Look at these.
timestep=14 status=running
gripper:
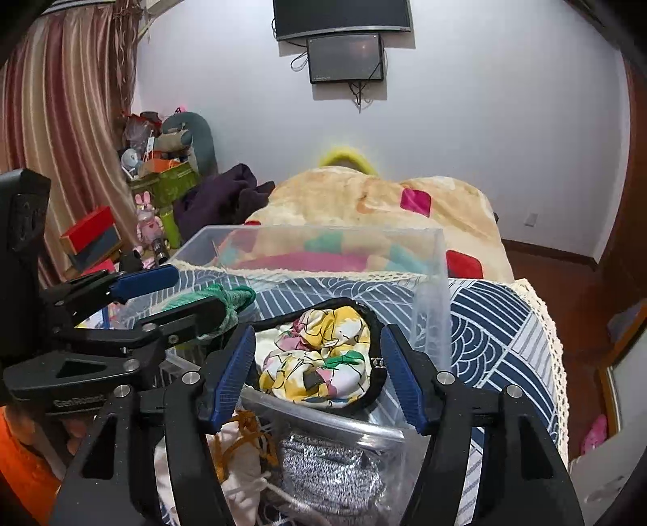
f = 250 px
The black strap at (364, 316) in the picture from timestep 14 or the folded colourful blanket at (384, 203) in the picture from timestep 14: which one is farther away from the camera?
The folded colourful blanket lies farther out.
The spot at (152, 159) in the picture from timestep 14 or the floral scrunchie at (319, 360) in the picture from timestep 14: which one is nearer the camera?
The floral scrunchie at (319, 360) in the picture from timestep 14, it seems.
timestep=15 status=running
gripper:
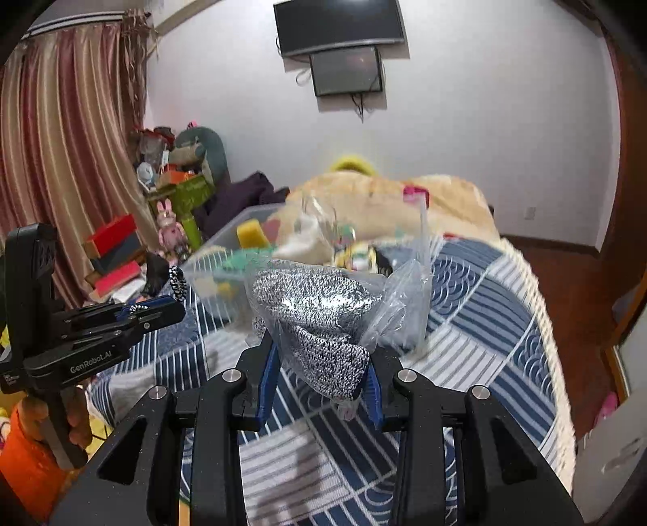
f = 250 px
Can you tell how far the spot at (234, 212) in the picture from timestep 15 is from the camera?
Looks like 73.5 centimeters.
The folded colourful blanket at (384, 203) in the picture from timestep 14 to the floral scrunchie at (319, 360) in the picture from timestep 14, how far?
Straight line: 56.2 centimeters.
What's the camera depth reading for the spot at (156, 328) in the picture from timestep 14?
Approximately 9.4 centimeters.
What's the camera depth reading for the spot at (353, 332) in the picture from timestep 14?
About 14.6 centimeters from the camera.
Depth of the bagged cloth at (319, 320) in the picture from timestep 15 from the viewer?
Depth: 10.7 centimeters.
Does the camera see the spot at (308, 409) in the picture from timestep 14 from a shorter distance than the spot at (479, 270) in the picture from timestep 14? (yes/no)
yes
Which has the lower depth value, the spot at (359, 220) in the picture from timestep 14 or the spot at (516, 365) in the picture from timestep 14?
the spot at (516, 365) in the picture from timestep 14
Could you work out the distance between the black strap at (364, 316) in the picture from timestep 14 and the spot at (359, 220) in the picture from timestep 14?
It comes to 45.3 centimeters.
